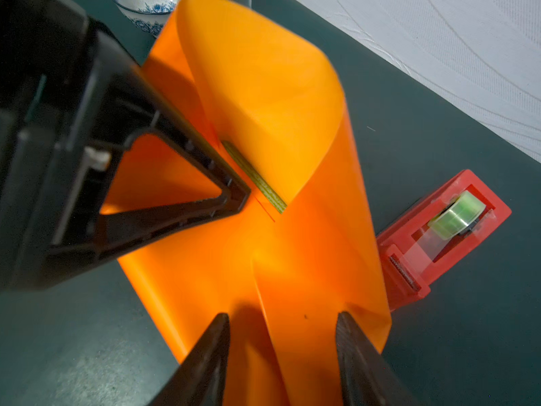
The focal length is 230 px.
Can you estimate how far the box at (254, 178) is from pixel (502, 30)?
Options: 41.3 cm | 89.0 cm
41.3 cm
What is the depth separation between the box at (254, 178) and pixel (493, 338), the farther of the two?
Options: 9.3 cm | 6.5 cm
9.3 cm
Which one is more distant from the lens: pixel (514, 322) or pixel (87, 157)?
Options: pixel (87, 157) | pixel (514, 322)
pixel (514, 322)
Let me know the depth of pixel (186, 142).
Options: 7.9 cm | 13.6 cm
7.9 cm
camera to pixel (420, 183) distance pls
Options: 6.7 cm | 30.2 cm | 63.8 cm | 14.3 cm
30.2 cm
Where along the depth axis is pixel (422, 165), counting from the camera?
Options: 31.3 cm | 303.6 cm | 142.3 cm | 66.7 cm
31.3 cm
